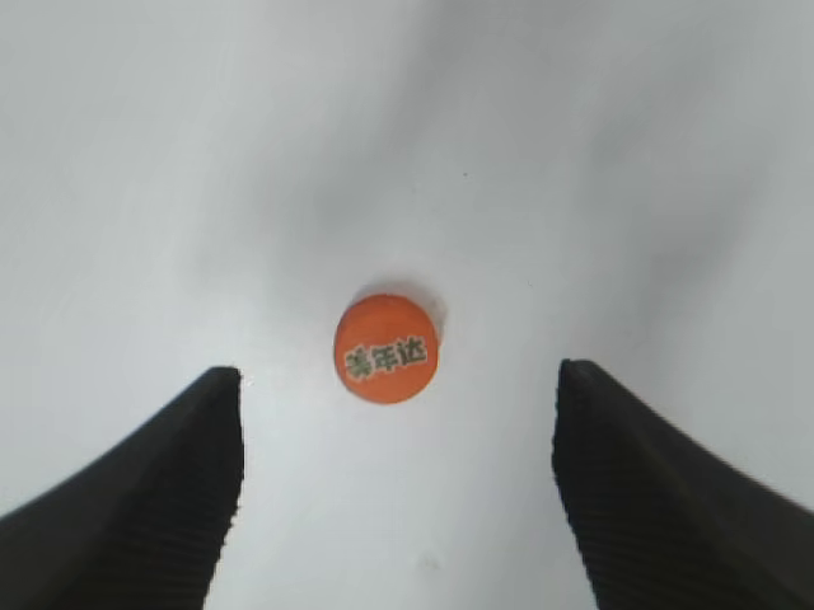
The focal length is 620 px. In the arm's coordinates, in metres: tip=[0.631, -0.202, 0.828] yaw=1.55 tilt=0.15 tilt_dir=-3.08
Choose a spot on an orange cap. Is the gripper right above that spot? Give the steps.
Orange cap: pixel (386, 348)
Spot straight below the gripper: (403, 341)
Offset right in the image ≈ -0.004 m
Offset up in the image ≈ -0.002 m
Image right, in the arm's axes = (cos(yaw), sin(yaw)) = (cos(1.55), sin(1.55)) = (0.021, 1.000)
Image up, in the arm's axes = (-sin(yaw), cos(yaw)) = (-1.000, 0.021)
Move = offset right * image right + offset up * image up = -0.004 * (0.021, 1.000) + (-0.002) * (-1.000, 0.021) = (0.002, -0.004) m
Goal = tip + move = (0.631, -0.202) + (0.002, -0.004) = (0.633, -0.206) m
Length of the move = sqrt(0.002^2 + (-0.004)^2) = 0.004 m
Lined up (within 0.02 m)? 0.004 < 0.02, so yes
